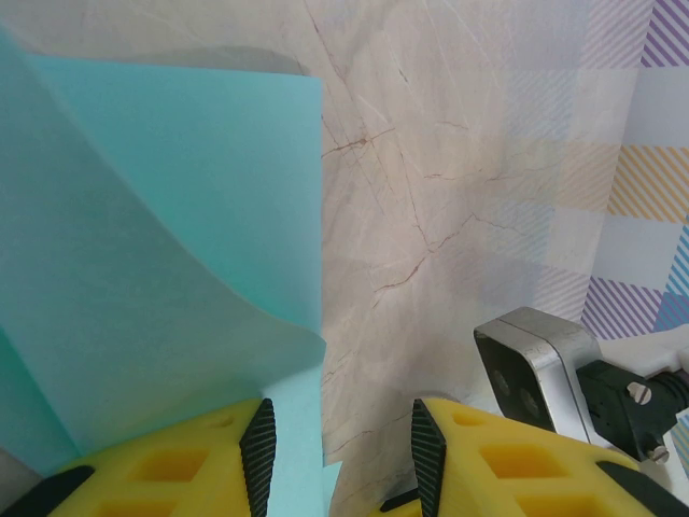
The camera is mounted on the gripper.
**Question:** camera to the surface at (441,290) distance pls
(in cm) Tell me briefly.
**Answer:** The z-distance from the camera to the surface at (441,290) is 16.5 centimeters.

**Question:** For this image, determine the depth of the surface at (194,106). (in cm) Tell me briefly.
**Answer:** The camera is separated from the surface at (194,106) by 6.8 centimeters.

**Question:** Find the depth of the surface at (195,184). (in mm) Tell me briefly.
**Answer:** The surface at (195,184) lies at roughly 72 millimeters from the camera.

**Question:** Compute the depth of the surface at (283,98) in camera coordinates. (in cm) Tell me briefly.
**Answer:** The estimated depth of the surface at (283,98) from the camera is 8.2 centimeters.

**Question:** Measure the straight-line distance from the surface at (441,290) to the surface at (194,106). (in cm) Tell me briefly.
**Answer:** The straight-line distance between the surface at (441,290) and the surface at (194,106) is 12.1 centimeters.

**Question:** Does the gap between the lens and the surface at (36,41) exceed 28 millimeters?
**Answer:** yes

